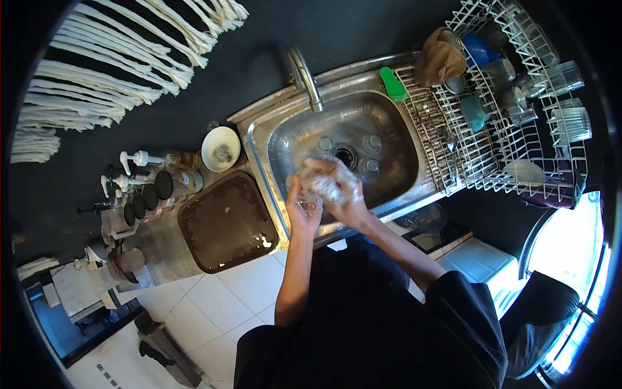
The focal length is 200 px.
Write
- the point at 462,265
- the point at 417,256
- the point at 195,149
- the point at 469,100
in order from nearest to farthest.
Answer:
1. the point at 417,256
2. the point at 469,100
3. the point at 195,149
4. the point at 462,265

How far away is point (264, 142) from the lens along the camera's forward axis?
2.049ft

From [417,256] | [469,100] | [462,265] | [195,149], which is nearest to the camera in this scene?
[417,256]

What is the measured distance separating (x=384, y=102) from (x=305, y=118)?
0.29 m

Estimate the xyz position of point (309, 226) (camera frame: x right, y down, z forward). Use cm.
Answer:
(-0.6, 6.0, 40.8)

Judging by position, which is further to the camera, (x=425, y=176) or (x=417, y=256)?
(x=425, y=176)

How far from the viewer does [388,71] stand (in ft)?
1.67

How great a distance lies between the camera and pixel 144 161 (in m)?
0.40

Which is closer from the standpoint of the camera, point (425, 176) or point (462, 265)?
point (425, 176)

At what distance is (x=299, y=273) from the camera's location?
0.39 meters

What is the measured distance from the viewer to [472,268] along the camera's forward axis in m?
0.65

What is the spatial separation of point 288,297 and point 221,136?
541 millimetres

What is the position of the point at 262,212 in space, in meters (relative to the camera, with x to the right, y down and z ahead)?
(-0.167, 0.048, 0.645)

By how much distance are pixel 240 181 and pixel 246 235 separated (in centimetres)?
18.8

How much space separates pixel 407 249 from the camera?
13.39 inches

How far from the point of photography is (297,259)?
1.295 feet

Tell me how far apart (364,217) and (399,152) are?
17.14 inches

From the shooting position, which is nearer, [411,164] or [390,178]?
[411,164]

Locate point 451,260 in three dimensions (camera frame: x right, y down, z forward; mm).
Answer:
(710, 323, 796)

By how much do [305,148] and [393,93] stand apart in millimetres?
373

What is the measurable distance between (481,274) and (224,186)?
112.1 cm

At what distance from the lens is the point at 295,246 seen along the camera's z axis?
39.8 cm

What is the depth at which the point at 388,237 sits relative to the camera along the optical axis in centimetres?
34.8
